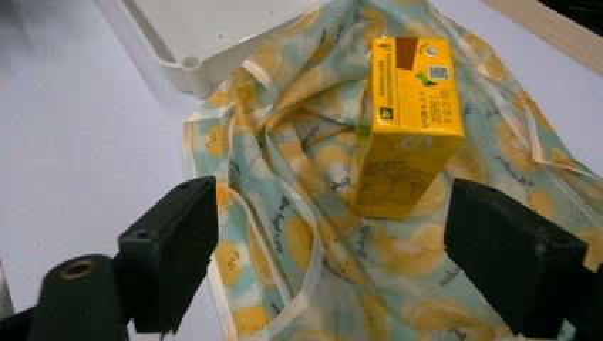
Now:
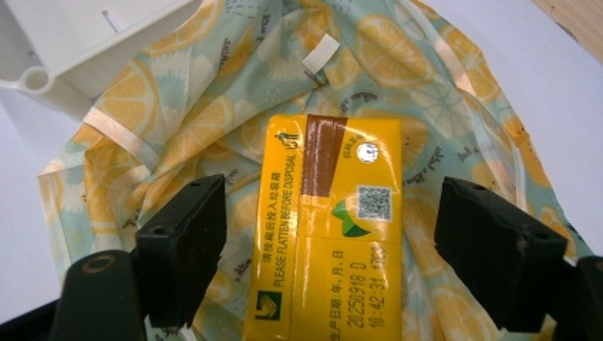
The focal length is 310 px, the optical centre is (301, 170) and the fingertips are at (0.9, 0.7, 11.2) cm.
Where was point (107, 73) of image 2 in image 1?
[226, 66]
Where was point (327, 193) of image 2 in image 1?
[411, 68]
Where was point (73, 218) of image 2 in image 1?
[200, 156]
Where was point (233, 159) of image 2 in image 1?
[315, 120]
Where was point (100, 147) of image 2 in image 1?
[244, 87]
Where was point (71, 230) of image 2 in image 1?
[199, 163]
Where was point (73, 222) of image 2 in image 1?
[200, 158]
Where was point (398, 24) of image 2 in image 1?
[432, 28]
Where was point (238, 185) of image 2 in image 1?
[318, 138]
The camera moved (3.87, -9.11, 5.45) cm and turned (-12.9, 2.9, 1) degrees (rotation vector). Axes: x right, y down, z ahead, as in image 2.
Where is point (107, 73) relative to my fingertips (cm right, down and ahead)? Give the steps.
In image 1: (226, 66)
Lens distortion: small
Corrected for the turn = (226, 66) rotated by (12.9, -2.9, -1) degrees = (197, -20)
Disparity in y = -20 − 73 = -93 px
Pixels from centre = -20 − 170 = -190 px
Depth = (focal length × move down − pixels from centre × move ahead) / disparity = (310 × (-9.11) − (-190) × 5.45) / (-93) = (-2824.1 − (-1035.5)) / (-93) = -1788.6 / (-93) = 19.2 cm
Right of the camera = (x − centre x) × depth / focal length = (107 − 301) × 19.2 / 310 = -12.0 cm
Down from the camera = (y − centre y) × depth / focal length = (73 − 170) × 19.2 / 310 = -6.0 cm
From the fingertips = (right, down, depth) − fingertips = (-12.0, -6.0, 19.2) − (0.9, 0.7, 11.2) = (-12.9, -6.7, 8.0) cm
Is that point where the fingertips would close? no
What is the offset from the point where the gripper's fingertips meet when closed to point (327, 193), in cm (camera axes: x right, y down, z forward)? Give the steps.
In image 1: (411, 68)
Lens distortion: small
Corrected for the turn = (411, 68) rotated by (12.9, -2.9, -1) degrees = (402, -16)
Disparity in y = -16 − 193 = -209 px
Pixels from centre = -16 − 170 = -186 px
Depth = (focal length × move down − pixels from centre × move ahead) / disparity = (310 × (-9.11) − (-186) × 5.45) / (-209) = (-2824.1 − (-1013.7)) / (-209) = -1810.4 / (-209) = 8.7 cm
Right of the camera = (x − centre x) × depth / focal length = (327 − 301) × 8.7 / 310 = 0.7 cm
Down from the camera = (y − centre y) × depth / focal length = (193 − 170) × 8.7 / 310 = 0.6 cm
From the fingertips = (right, down, depth) − fingertips = (0.7, 0.6, 8.7) − (0.9, 0.7, 11.2) = (-0.2, -0.1, -2.5) cm
Is that point where the fingertips would close? yes
